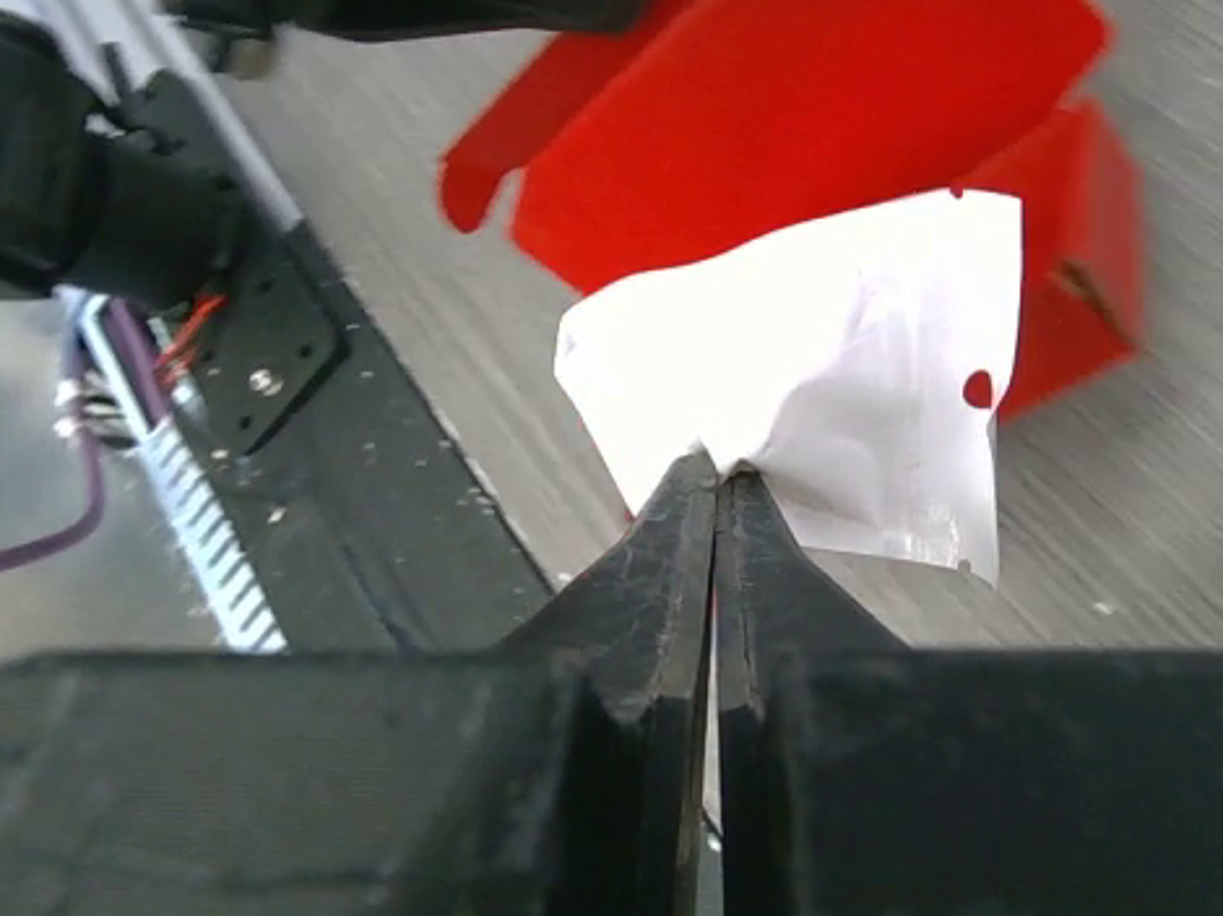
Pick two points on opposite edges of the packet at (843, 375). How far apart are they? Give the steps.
Physical size ≈ 6.4 cm
Opposite edges: (558, 351), (1004, 389)
Size in the image = √((1004 - 558)² + (389 - 351)²) = 448 px
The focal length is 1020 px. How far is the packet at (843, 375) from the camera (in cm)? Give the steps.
Distance from the camera = focal length × physical size / size in the image = 1020 × 6.4 / 448 = 14.6 cm
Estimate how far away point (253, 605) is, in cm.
39.5
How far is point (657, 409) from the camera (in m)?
0.143
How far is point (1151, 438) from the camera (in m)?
0.268
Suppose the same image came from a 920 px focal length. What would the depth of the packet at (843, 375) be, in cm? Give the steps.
Distance from the camera = focal length × physical size / size in the image = 920 × 6.4 / 448 = 13.1 cm
